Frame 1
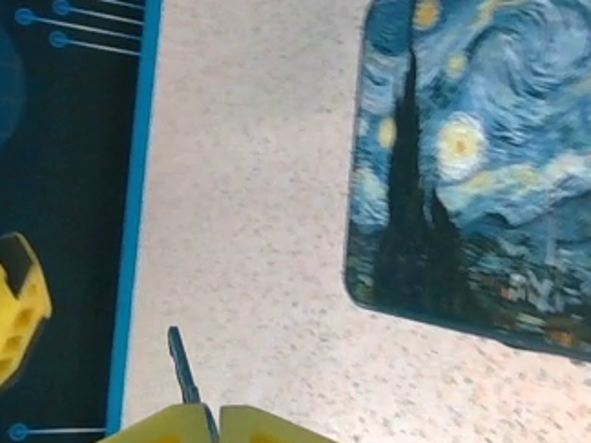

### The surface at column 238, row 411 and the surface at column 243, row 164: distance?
461 mm

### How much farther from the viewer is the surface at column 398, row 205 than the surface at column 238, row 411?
184 mm

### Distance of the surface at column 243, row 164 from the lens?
543 mm

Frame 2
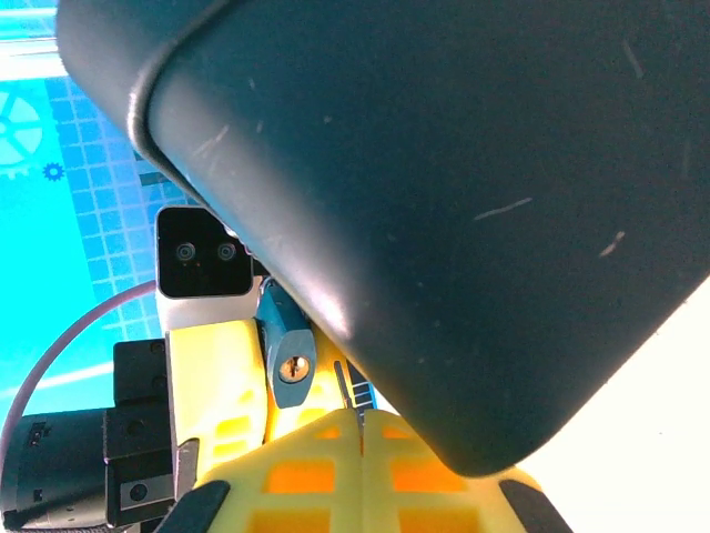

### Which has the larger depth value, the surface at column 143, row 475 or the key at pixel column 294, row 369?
the surface at column 143, row 475

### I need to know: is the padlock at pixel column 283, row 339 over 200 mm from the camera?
no

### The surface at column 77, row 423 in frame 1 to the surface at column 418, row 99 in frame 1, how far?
642 mm

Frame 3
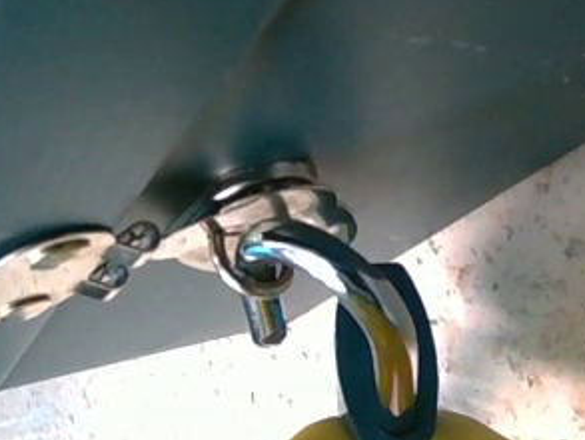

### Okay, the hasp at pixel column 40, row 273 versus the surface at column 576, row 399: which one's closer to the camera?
the hasp at pixel column 40, row 273

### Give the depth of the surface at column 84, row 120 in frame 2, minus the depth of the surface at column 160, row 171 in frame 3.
628 mm

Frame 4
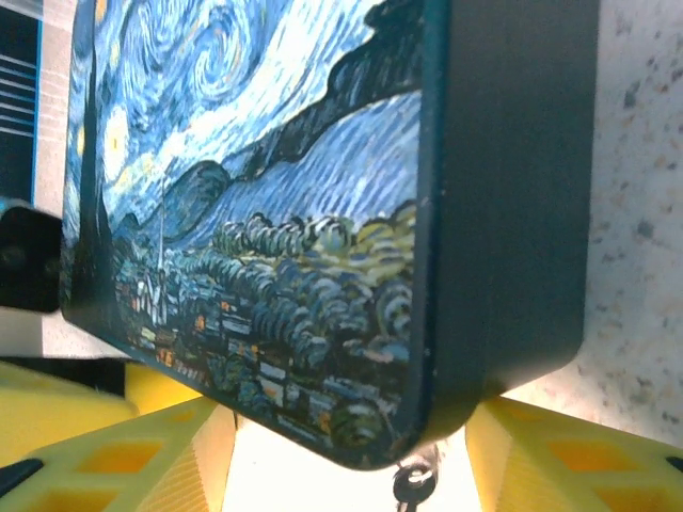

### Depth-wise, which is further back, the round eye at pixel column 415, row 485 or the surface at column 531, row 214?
the round eye at pixel column 415, row 485

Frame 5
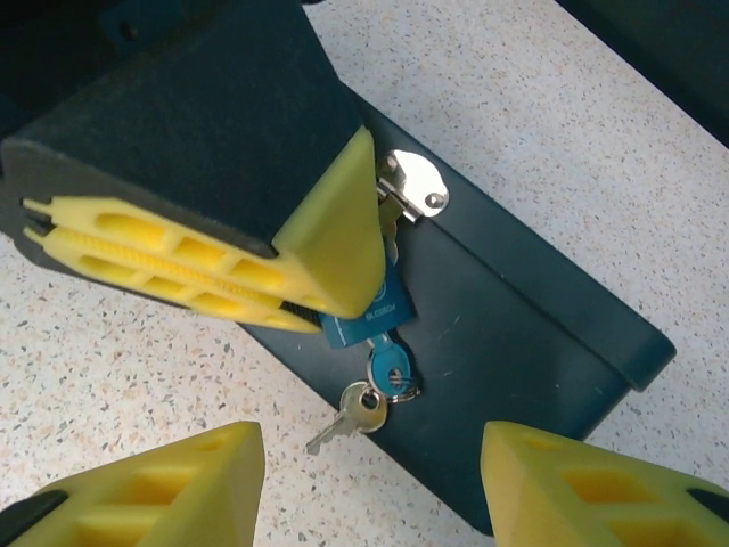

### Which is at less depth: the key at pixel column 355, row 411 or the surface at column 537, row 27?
the key at pixel column 355, row 411

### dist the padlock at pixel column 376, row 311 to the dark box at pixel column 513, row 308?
40 mm

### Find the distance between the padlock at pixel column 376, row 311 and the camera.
111 mm

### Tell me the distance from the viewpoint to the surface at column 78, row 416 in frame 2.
226 mm

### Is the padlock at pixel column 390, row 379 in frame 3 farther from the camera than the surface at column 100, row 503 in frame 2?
no

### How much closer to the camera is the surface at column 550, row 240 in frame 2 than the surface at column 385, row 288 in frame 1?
221 mm

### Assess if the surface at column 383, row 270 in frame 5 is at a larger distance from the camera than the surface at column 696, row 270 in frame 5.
no

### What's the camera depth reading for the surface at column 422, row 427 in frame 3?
87 mm

